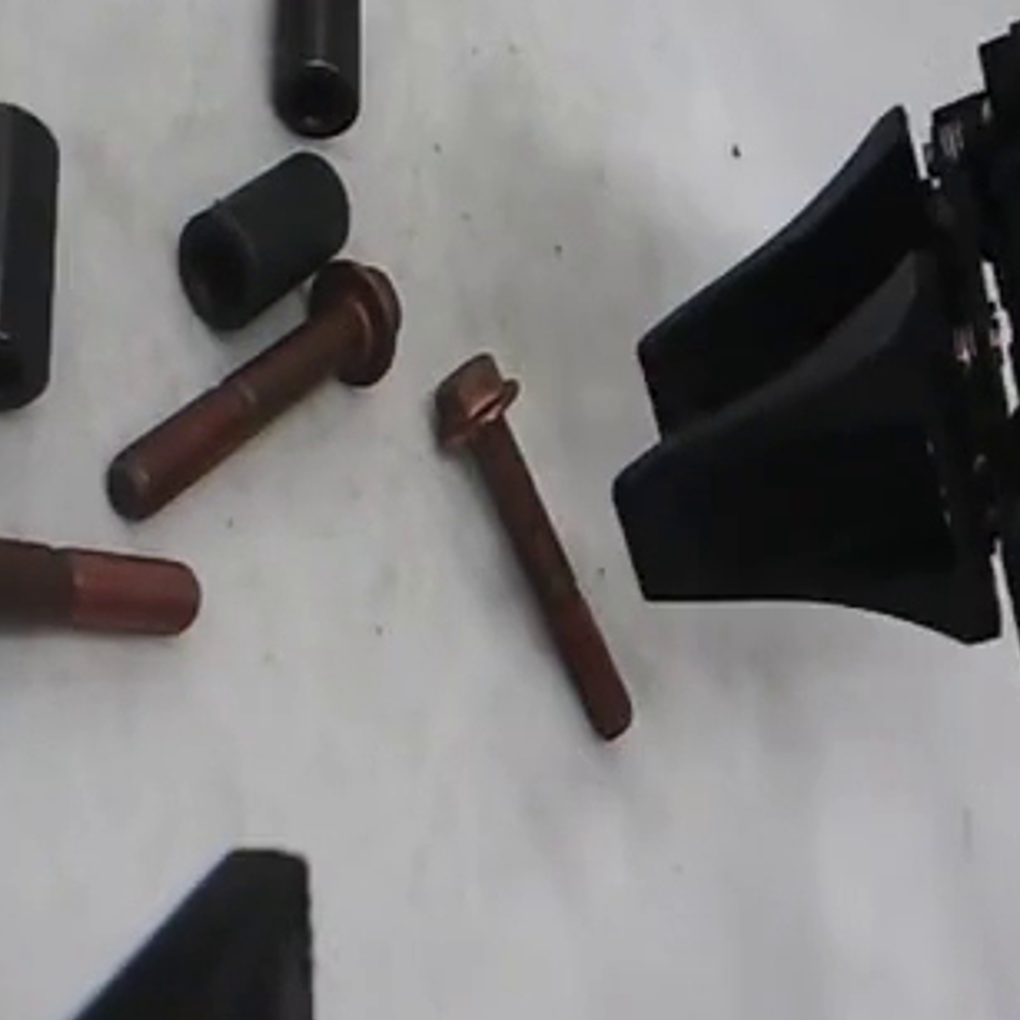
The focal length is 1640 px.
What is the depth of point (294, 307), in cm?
25.1
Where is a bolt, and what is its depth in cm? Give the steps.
Position in the image: (476, 400)
Endpoints: (462, 369), (588, 719)
Span in the image = √((588 - 462)² + (719 - 369)²) = 372 px
True span ≈ 6.5 cm
Depth = focal length · true span / span in the image = 1640 · 6.5 / 372 = 28.7 cm
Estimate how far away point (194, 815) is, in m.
0.201
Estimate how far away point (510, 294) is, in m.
0.312
